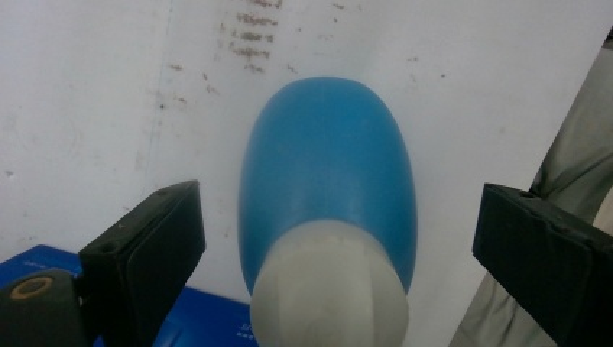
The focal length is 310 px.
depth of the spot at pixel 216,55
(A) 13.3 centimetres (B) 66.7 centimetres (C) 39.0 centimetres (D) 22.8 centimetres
(D)
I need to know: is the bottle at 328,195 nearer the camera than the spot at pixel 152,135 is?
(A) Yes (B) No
(A)
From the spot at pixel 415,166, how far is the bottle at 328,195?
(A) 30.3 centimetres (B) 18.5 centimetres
(B)
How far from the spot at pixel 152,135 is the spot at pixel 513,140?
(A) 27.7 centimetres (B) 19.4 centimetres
(A)
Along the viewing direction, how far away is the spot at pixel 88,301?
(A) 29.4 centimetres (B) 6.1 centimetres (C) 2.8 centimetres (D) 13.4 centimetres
(B)
